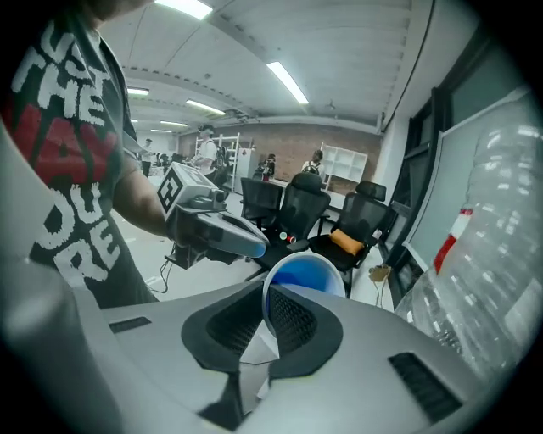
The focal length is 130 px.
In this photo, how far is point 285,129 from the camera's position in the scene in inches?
125.52

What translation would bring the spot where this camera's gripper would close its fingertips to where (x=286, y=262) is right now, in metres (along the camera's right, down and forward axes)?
(0.022, -0.011, 0.007)

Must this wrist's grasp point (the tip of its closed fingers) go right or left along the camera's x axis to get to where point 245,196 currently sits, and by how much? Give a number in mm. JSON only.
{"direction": "left", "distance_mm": 277}

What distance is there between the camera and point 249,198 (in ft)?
4.72

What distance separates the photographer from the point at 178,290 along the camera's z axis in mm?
1000

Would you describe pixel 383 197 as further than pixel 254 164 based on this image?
No

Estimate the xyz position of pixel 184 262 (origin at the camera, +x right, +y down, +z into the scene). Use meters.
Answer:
(-0.152, 0.082, 0.196)

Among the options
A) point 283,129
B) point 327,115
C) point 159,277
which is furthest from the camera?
point 283,129

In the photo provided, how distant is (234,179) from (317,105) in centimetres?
311.0

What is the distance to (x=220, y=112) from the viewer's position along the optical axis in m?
2.84

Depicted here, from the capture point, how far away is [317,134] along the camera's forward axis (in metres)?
2.83

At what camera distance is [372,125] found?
2.13m

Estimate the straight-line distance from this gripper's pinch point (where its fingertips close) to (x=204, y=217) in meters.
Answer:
0.12

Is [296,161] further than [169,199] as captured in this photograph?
Yes

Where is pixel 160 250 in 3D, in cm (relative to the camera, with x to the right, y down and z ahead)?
(-149.3, 46.3, 140.3)

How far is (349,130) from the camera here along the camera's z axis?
2.44 metres

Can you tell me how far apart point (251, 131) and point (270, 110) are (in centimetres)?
95.3

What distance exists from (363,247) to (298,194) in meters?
0.90

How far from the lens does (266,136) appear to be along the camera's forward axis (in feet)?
11.53

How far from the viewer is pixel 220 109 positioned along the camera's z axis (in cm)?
276.0

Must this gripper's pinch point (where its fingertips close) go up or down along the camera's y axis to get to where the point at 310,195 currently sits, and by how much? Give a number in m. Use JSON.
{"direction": "up", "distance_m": 0.253}

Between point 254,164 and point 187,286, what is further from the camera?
point 254,164

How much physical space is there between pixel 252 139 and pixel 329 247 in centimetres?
399.1

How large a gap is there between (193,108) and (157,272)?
177.98 inches

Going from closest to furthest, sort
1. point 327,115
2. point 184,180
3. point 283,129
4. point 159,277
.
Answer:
point 184,180 < point 159,277 < point 327,115 < point 283,129

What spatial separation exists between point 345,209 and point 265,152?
3.14 metres

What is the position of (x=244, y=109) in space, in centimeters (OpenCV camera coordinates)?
(-74.1, -309.3, 304.0)
